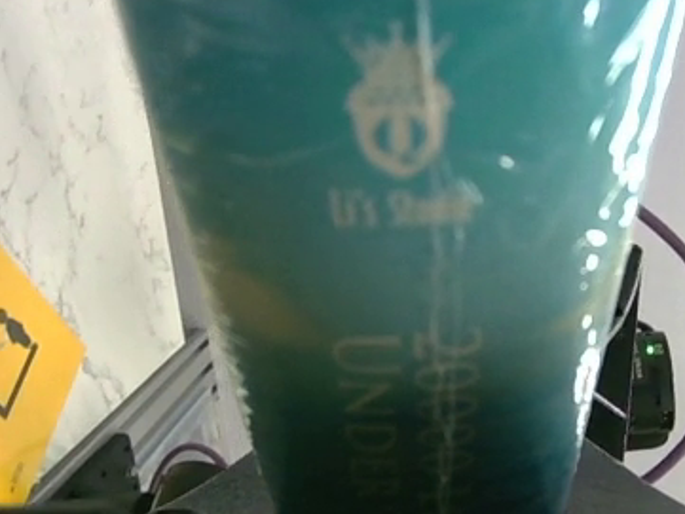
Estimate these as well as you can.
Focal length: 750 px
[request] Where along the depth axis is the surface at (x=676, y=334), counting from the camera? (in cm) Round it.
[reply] The depth of the surface at (x=676, y=334) is 76 centimetres.
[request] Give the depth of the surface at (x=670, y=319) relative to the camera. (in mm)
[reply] The surface at (x=670, y=319) appears at a camera distance of 757 millimetres.
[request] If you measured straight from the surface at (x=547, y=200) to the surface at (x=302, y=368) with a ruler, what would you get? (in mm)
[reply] Between the surface at (x=547, y=200) and the surface at (x=302, y=368), the distance is 25 millimetres.
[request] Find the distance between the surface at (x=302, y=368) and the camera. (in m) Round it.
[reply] From the viewpoint of this photo, the surface at (x=302, y=368) is 0.07 metres away.
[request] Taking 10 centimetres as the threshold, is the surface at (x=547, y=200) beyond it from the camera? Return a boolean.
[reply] false
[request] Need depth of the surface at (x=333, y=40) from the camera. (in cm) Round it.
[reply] The surface at (x=333, y=40) has a depth from the camera of 5 centimetres.
